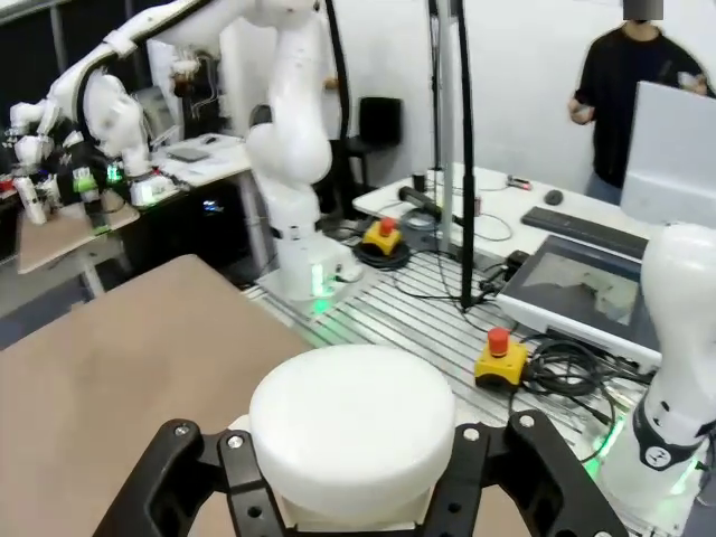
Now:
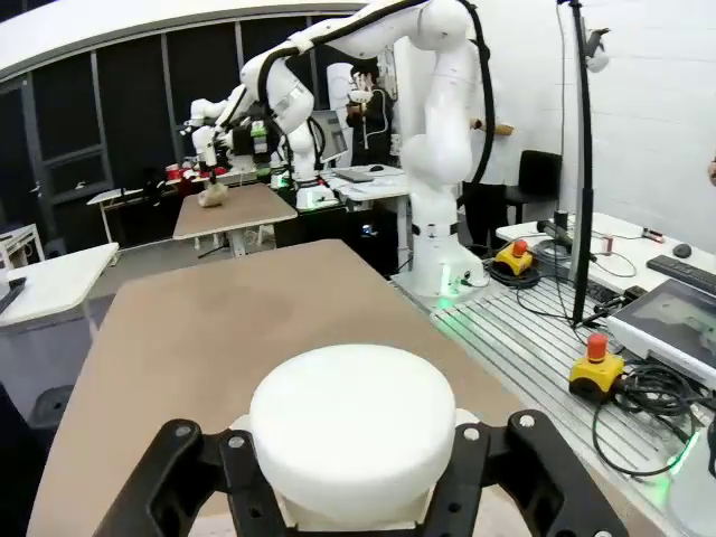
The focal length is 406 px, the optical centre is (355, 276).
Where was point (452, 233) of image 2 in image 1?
[317, 230]
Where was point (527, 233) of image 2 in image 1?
[387, 202]
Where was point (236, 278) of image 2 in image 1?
[96, 335]
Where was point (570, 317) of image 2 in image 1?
[454, 296]
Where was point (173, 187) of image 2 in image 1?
[10, 200]
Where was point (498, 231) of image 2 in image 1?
[355, 202]
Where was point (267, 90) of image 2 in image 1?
[86, 111]
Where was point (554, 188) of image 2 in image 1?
[396, 134]
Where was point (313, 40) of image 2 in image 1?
[134, 39]
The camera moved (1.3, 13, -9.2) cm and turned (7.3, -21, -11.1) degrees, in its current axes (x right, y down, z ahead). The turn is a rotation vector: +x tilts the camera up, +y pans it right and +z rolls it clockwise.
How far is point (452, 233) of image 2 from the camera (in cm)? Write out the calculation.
Same point in image 1: (317, 230)
Lens distortion: small
With the camera's turn undone = (317, 230) rotated by (-7.3, 21, 11.1) degrees = (473, 290)
Disparity in y = 290 - 233 = 57 px
Pixels from centre = 290 - 276 = 14 px
Depth = (focal length · move down - pixels from centre · move ahead) / disparity = (406 · 13 - 14 · (-9.2)) / 57 = (5278 - (-128.8)) / 57 = 5406.8 / 57 = 94.9 cm
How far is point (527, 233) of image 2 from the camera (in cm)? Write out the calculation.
Same point in image 1: (387, 202)
Lens distortion: too large to triangulate
Depth by eye ≈ 125.9 cm
